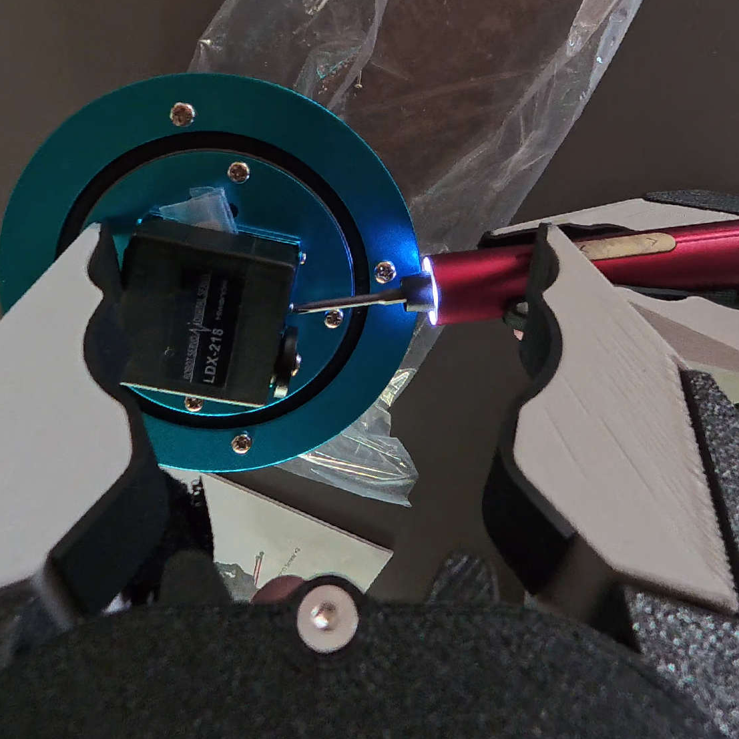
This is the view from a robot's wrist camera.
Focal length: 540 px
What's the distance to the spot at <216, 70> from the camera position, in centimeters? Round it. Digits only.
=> 19
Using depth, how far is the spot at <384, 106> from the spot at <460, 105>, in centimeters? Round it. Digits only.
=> 3
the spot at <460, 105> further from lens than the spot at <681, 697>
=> yes
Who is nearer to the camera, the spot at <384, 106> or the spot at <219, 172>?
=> spot at <219, 172>
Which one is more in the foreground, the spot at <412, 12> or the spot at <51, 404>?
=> spot at <51, 404>
